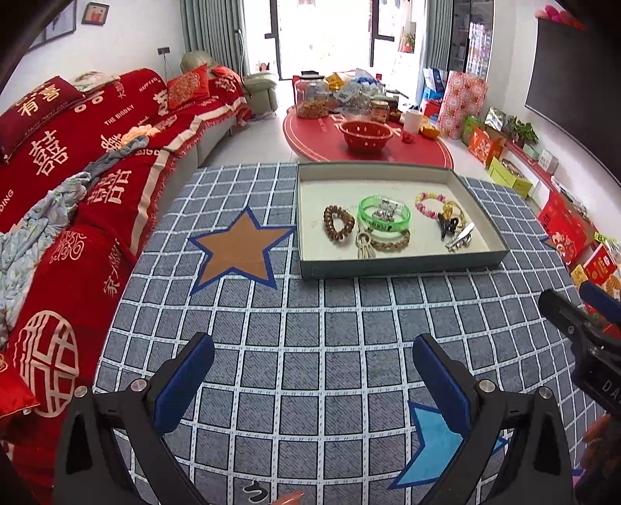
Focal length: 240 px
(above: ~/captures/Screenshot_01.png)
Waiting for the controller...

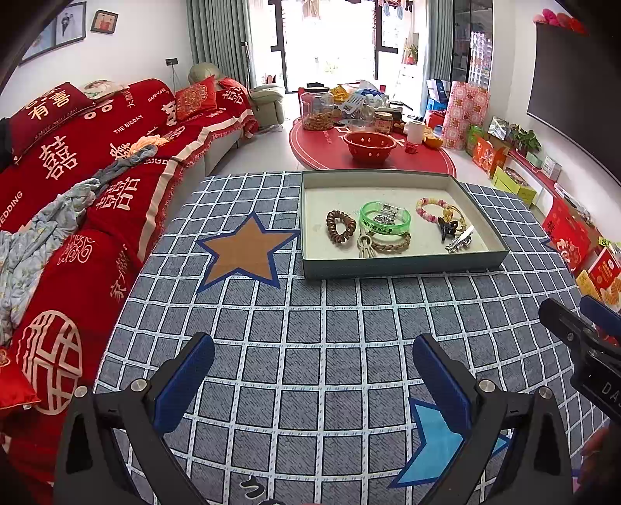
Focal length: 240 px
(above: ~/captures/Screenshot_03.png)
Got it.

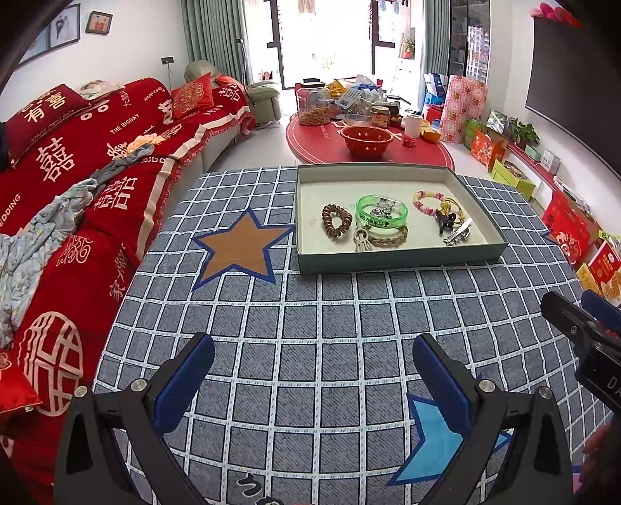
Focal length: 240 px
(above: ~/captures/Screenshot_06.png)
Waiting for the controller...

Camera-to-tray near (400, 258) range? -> 25.8 centimetres.
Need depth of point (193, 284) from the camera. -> 27.3 centimetres.
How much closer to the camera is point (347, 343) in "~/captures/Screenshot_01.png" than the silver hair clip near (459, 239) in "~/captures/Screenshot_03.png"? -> 7.6 centimetres.
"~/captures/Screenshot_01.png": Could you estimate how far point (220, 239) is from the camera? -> 31.3 centimetres.
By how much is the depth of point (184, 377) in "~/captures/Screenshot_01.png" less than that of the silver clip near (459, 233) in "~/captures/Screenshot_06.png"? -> 21.9 centimetres.
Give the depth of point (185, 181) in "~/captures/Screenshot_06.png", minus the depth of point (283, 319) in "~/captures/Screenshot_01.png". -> 83.2 centimetres.
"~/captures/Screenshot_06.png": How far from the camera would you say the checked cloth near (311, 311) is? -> 24.4 centimetres.
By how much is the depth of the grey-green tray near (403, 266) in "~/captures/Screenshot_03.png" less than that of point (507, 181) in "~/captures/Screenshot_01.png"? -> 106.1 centimetres.
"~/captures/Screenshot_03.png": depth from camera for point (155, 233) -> 82.1 centimetres.
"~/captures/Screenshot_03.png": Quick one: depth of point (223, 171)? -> 169.5 centimetres.
